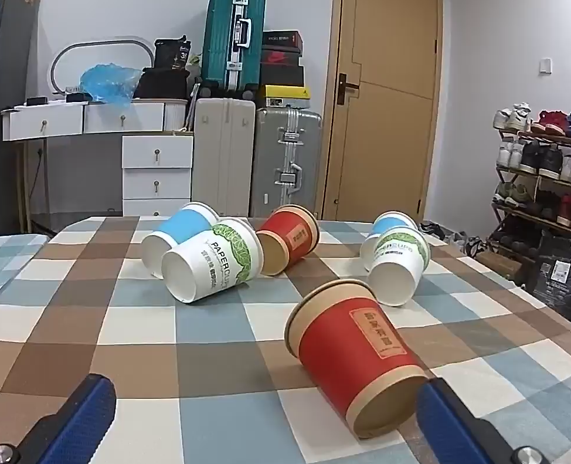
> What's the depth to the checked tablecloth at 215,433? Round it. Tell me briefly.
The camera is 18 cm from the checked tablecloth at 215,433.
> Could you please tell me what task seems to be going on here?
Picking up or sorting paper cups
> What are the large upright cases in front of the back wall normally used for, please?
Carrying belongings when travelling
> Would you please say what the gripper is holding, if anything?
Nothing
